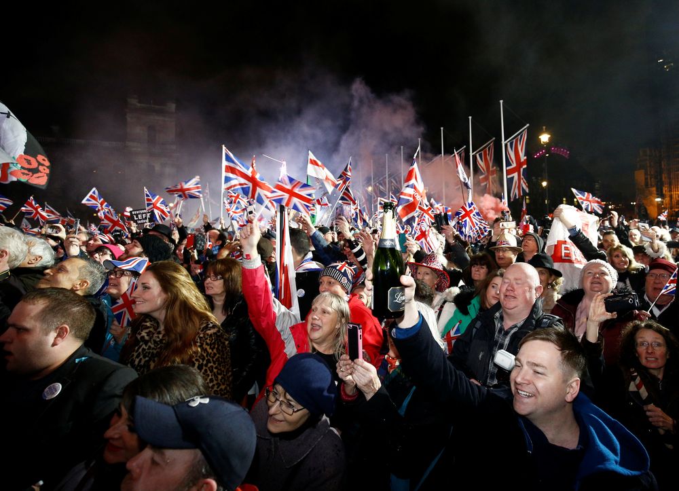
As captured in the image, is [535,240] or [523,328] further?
[535,240]

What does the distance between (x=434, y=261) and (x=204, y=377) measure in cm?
351

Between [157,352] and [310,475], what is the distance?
1632 mm

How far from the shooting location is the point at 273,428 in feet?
8.08

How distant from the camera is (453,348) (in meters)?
3.62

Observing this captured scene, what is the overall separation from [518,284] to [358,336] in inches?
63.4

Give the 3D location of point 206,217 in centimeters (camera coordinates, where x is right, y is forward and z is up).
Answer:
(-495, 1541, 103)

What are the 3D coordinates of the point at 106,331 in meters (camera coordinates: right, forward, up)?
(-2.47, 4.41, -0.92)

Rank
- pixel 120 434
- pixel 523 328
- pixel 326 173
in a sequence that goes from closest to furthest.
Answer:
pixel 120 434, pixel 523 328, pixel 326 173

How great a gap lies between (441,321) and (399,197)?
417cm

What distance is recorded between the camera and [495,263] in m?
5.64

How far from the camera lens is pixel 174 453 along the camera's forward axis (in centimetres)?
157

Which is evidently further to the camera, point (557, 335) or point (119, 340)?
point (119, 340)

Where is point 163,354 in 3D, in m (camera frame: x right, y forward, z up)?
(-1.36, 3.21, -0.84)

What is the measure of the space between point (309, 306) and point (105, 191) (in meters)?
53.6

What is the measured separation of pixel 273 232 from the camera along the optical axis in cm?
929

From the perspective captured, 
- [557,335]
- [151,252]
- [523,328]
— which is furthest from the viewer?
[151,252]

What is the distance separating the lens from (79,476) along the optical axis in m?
2.12

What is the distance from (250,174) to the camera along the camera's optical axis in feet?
24.1

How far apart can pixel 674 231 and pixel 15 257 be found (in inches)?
699

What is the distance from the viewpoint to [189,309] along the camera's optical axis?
341 cm

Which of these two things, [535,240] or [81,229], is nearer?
[535,240]

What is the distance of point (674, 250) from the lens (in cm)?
1028
